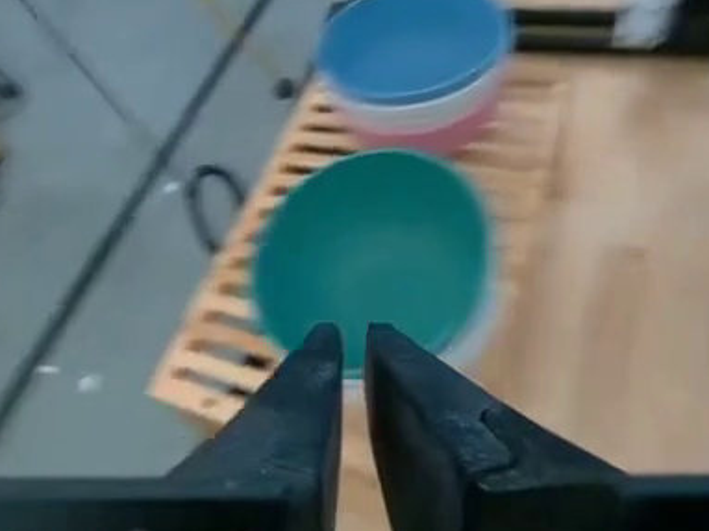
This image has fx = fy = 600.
When the surface at (73, 195) and the surface at (304, 450) are compared by camera distance, the farther is the surface at (73, 195).
Along the camera's viewing axis, the surface at (224, 222) is 1.79 m out.
Between the surface at (80, 383) and the surface at (537, 448), the greater distance from the camera belongs to the surface at (80, 383).
The distance between the lens and the surface at (52, 63) is 2.57 m.
Taking depth into account, the surface at (304, 450) and the surface at (160, 491) are 0.03 m apart.
The surface at (160, 491) sits 0.03 m from the camera.
A string stretched from the surface at (537, 448) to the surface at (73, 195) would measure 2.30 m.
